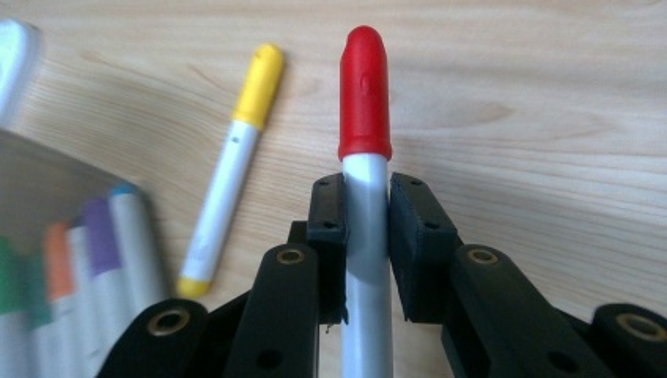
Need to know how much deeper the point at (x=634, y=287) is than the point at (x=387, y=345). Use a full sentence. The range offset of the point at (x=634, y=287) beyond the point at (x=387, y=345) is 2.7 cm.
Need to know how much deeper the yellow-capped marker near (x=228, y=175) is than the red cap near (x=365, y=142). Use a full sentence. The range offset of the yellow-capped marker near (x=228, y=175) beyond the red cap near (x=365, y=142) is 7.0 cm.
Need to know how much deeper the point at (x=221, y=178) is than the point at (x=634, y=243). Use a full sentence. The range offset of the point at (x=221, y=178) beyond the point at (x=634, y=243) is 5.2 cm.
Camera distance of the point at (x=65, y=224)? Use a full sentence. The distance from the camera to the point at (x=65, y=224) comes out to 19.5 cm.
